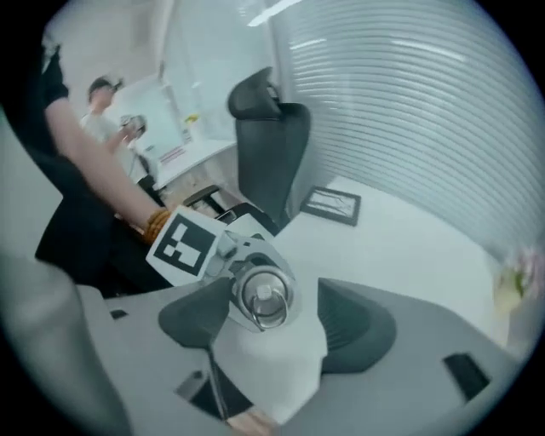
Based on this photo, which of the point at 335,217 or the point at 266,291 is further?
the point at 335,217

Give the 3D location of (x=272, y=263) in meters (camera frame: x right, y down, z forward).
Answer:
(-0.001, 0.075, 0.195)

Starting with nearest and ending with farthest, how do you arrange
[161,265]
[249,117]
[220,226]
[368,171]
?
1. [161,265]
2. [220,226]
3. [368,171]
4. [249,117]

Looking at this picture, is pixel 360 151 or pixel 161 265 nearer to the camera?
pixel 161 265

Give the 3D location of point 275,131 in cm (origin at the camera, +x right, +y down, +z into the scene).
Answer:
(0.9, -26.9, 36.6)

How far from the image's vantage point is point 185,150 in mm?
1118

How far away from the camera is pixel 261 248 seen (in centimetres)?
19.4

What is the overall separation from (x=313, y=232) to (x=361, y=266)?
126 millimetres

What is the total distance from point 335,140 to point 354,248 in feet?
1.17

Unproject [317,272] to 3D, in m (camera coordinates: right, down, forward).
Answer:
(0.086, 0.111, 0.229)

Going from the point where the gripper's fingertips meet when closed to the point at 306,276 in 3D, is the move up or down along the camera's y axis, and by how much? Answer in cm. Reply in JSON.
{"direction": "down", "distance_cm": 6.4}

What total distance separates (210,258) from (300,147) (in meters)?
0.33

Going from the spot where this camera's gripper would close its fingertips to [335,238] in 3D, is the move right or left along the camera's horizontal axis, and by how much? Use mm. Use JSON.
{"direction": "right", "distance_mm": 150}

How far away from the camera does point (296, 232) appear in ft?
0.98

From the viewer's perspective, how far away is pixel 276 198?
51.0 cm

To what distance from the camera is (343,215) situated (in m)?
0.29

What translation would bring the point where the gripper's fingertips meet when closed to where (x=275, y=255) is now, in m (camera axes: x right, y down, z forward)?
(0.012, 0.011, 0.092)

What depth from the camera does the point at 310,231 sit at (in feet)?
0.96

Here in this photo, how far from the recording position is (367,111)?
24.5 centimetres

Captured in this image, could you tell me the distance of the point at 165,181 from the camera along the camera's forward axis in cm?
61.3

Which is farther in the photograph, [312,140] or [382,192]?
[312,140]

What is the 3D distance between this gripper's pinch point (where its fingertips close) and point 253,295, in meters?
0.03

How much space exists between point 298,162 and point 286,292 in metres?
0.33

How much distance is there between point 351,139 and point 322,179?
0.20 meters

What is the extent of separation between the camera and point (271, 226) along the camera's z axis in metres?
0.69

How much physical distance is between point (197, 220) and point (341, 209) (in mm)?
318

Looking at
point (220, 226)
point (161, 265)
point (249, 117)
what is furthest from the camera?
point (249, 117)
